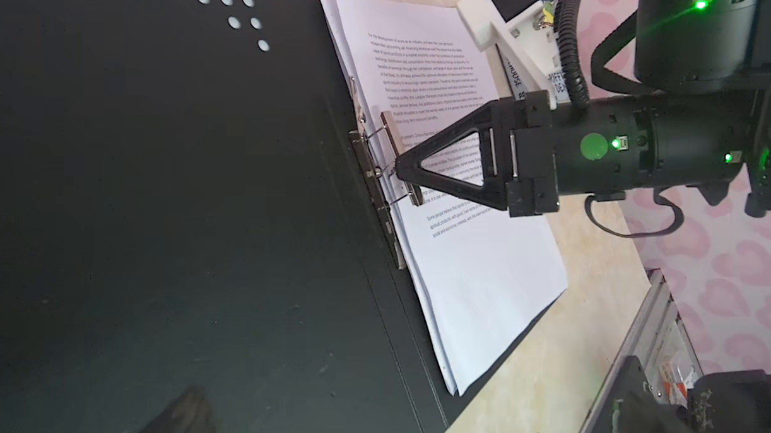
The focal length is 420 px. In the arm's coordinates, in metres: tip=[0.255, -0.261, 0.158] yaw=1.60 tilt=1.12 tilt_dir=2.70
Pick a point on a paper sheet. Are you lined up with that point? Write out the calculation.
Paper sheet: pixel (488, 271)
Where the gripper would land if lowered vertically: (181, 409)
Offset right in the picture ≈ 0.233 m
Offset up in the picture ≈ 0.094 m
Picture right, in the arm's axes = (cos(yaw), sin(yaw)) = (cos(1.60), sin(1.60)) = (-0.029, 1.000)
Picture up, in the arm's axes = (-sin(yaw), cos(yaw)) = (-1.000, -0.029)
Move = offset right × picture right + offset up × picture up = 0.233 × (-0.029, 1.000) + 0.094 × (-1.000, -0.029) = (-0.101, 0.230) m
Target = tip + move = (0.255, -0.261) + (-0.101, 0.230) = (0.154, -0.031) m
Length of the move = √((-0.101)² + 0.230²) = 0.251 m
Lined up (within 0.02 m)? 0.251 ≥ 0.02, so no
